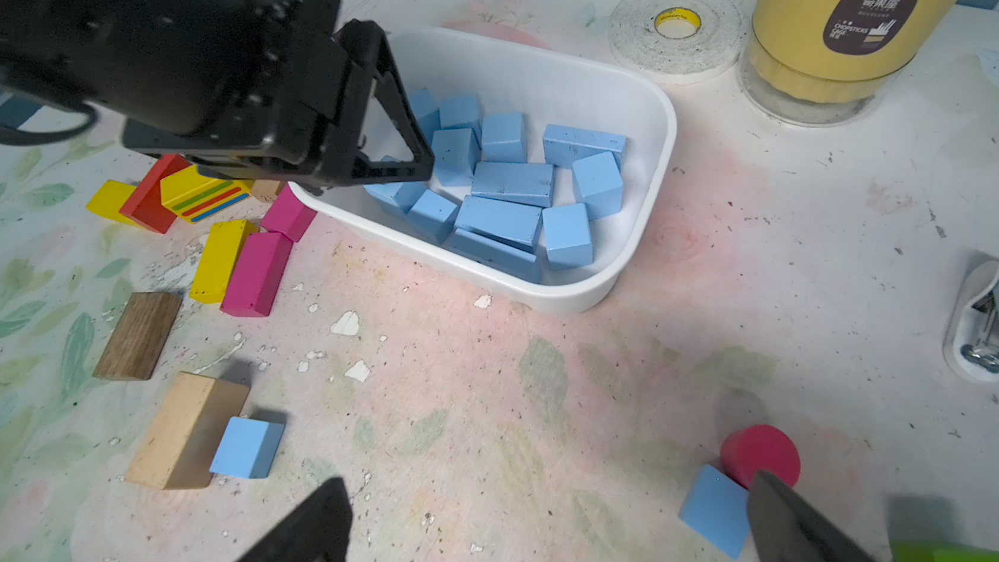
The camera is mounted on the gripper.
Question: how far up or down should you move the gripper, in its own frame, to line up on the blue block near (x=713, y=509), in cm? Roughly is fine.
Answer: down by 11 centimeters

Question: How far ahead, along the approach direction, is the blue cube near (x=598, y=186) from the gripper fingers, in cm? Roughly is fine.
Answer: approximately 21 centimeters

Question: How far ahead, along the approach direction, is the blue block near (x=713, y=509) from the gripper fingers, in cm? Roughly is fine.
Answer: approximately 7 centimeters

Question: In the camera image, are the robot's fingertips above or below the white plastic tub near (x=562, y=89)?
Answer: below

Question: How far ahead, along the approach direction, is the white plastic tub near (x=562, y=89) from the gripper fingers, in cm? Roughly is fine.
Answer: approximately 27 centimeters

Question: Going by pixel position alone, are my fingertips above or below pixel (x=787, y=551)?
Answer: above

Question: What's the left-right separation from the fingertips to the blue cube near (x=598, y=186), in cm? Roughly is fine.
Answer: right by 4 centimeters

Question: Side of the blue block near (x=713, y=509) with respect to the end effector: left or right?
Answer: right

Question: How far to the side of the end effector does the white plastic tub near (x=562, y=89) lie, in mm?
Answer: right by 15 millimeters

